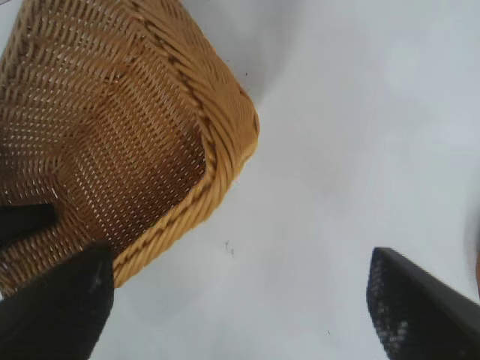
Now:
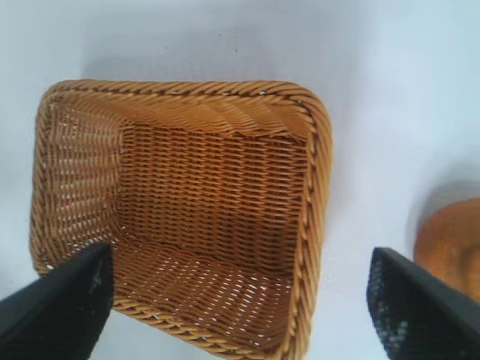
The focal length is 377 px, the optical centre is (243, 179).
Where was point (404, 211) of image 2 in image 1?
[457, 227]
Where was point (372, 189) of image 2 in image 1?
[414, 205]
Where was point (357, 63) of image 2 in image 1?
[376, 67]
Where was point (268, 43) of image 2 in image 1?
[276, 61]
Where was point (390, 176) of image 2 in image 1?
[433, 188]
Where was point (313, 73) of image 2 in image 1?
[328, 85]
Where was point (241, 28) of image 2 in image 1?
[246, 49]
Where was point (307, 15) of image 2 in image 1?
[313, 25]
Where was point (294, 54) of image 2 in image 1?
[305, 68]
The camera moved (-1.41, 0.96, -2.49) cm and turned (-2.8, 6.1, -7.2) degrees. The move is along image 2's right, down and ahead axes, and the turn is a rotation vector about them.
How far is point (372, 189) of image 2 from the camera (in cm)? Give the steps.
In image 1: (414, 205)
Lens distortion: small
With the camera's turn undone = (414, 205) rotated by (2.8, -6.1, 7.2) degrees = (364, 204)
Parallax in y = 204 − 189 = 15 px
Pixels from centre = 204 − 179 = 25 px
Depth = (focal length × move down − pixels from centre × move ahead) ÷ parallax = (377 × 0.96 − 25 × (-2.49)) ÷ 15 = (361.92 − (-62.25)) ÷ 15 = 424.17 ÷ 15 = 28.3 cm
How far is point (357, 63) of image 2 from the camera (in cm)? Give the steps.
In image 1: (376, 67)
Lens distortion: small
With the camera's turn undone = (376, 67) rotated by (2.8, -6.1, 7.2) degrees = (348, 66)
Parallax in x = 348 − 357 = -9 px, too small to triangulate
Estimated depth ≈ 29.1 cm
